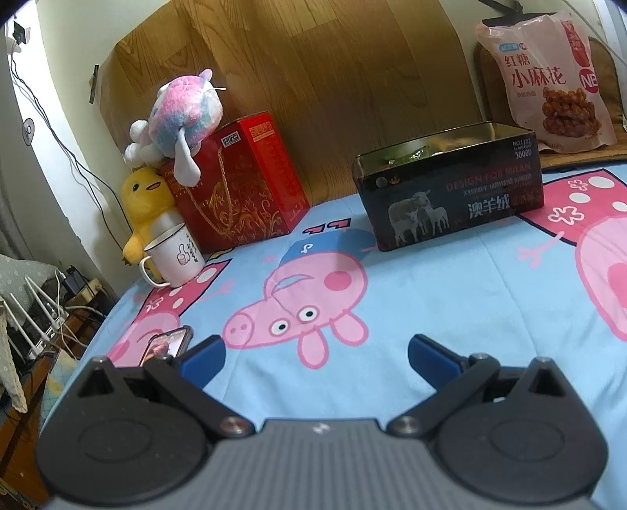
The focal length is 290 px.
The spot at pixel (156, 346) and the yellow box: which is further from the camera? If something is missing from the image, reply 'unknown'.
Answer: unknown
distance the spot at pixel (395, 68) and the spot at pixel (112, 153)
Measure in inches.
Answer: 26.8
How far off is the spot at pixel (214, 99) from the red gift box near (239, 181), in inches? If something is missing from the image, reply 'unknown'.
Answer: 6.4
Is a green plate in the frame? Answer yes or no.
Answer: No.
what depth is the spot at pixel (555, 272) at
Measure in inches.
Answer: 7.0
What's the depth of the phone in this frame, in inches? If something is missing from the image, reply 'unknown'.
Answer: 11.7
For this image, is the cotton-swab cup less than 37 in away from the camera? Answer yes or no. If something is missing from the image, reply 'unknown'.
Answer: unknown
